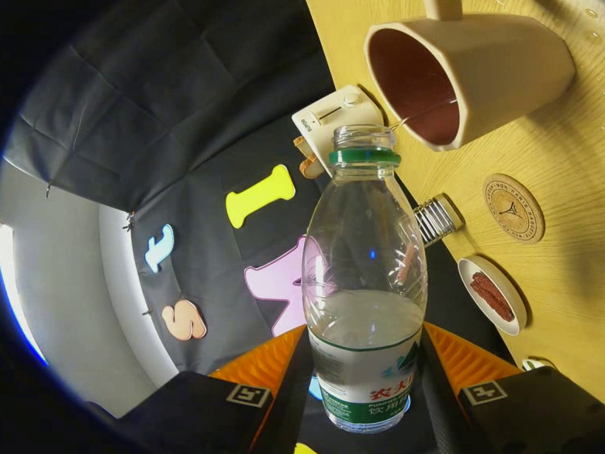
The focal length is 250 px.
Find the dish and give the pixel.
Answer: x=492, y=295
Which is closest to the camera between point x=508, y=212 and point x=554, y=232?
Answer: point x=554, y=232
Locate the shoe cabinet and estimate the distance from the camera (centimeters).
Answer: I can't tell, because I don't see any shoe cabinet.
